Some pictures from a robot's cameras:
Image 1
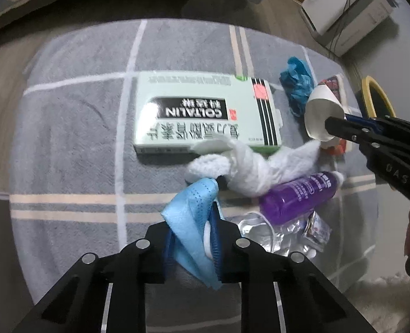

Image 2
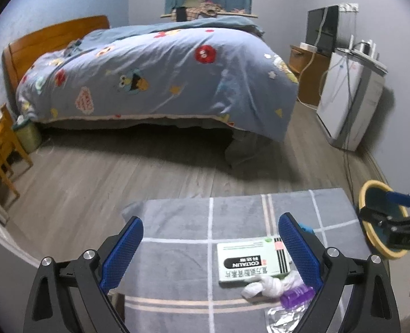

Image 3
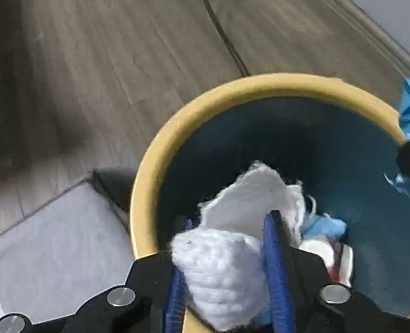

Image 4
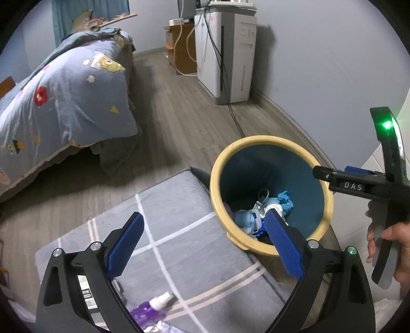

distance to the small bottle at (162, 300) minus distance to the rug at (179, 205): -115 mm
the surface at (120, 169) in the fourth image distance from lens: 627 mm
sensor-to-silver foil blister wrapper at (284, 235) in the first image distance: 146 mm
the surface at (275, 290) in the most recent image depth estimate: 181 mm
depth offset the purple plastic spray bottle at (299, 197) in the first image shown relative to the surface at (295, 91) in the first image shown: -30 mm
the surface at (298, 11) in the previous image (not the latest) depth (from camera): 783 mm
